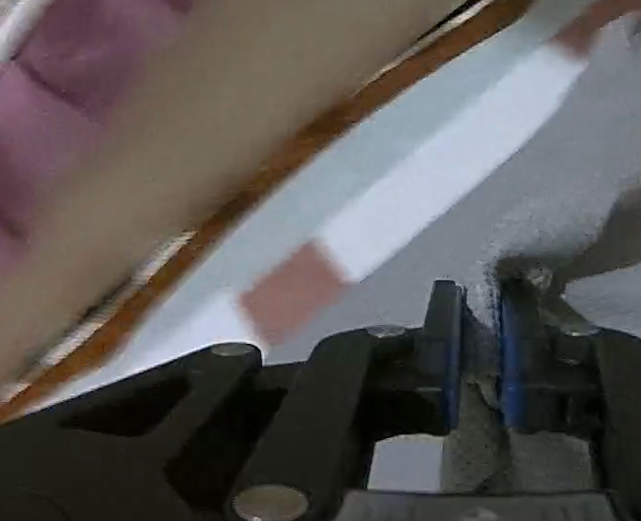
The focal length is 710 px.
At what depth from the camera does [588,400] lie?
89 mm

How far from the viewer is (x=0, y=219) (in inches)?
11.30

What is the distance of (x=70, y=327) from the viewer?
0.35 meters

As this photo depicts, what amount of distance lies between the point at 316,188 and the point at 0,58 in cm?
15.3

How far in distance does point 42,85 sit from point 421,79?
0.17 m

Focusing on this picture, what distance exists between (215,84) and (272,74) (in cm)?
2.8

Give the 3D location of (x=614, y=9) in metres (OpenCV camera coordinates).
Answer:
(0.135, -0.116, 0.295)

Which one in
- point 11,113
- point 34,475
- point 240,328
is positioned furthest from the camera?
point 240,328

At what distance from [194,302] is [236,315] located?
0.03m

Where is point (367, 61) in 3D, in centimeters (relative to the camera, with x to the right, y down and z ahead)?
(2.1, -9.6, 33.3)

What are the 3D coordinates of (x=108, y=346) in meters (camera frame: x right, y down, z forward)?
(-0.105, 0.044, 0.339)

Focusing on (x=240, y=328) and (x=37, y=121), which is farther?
(x=240, y=328)

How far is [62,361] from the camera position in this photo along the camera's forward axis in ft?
1.15

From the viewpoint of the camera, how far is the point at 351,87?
13.33 inches

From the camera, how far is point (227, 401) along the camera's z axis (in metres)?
0.09

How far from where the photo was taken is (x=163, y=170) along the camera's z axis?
0.32m

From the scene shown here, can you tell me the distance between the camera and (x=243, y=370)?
0.09 m

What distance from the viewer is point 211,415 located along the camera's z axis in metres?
0.08

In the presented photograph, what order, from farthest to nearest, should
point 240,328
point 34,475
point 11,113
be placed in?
point 240,328 > point 11,113 > point 34,475

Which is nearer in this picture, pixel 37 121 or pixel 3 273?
pixel 37 121

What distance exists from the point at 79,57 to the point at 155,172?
74mm

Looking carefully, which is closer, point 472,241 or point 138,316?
point 472,241

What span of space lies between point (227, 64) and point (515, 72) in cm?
13.0
